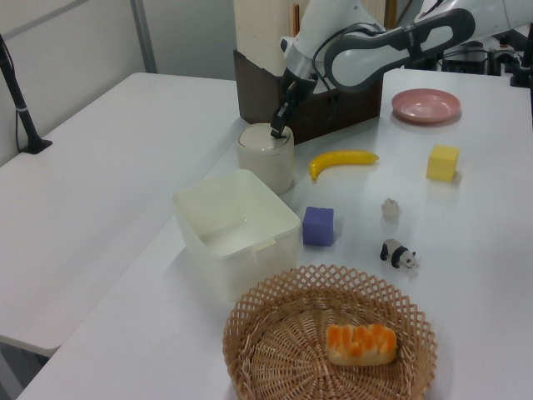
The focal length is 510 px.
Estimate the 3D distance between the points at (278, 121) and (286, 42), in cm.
16.3
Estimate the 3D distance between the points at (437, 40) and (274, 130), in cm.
42.5
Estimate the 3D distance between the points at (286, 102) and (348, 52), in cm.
22.7
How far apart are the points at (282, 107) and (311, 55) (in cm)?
13.4
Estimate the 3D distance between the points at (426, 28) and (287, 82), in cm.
31.5
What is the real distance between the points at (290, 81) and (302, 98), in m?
0.048
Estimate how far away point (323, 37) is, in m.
0.968
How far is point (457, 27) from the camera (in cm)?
83.0
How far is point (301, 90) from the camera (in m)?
1.060
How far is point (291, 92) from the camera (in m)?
1.067
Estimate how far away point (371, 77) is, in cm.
90.4
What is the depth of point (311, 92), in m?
1.076
